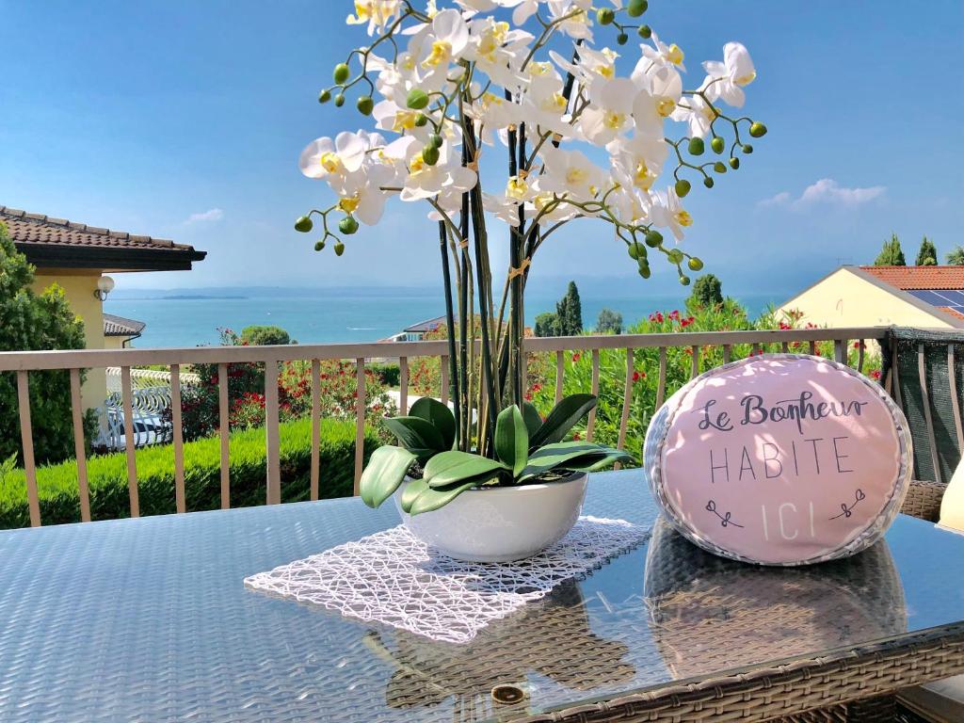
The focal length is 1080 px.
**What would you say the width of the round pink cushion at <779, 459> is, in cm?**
34.6 centimetres

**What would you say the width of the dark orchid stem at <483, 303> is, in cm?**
1.1 centimetres

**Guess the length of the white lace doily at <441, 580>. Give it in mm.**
528 millimetres

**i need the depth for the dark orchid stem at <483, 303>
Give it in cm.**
139.0 centimetres

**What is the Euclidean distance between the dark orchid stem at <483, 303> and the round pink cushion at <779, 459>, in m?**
0.429 metres

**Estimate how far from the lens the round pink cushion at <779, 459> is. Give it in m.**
1.374 metres

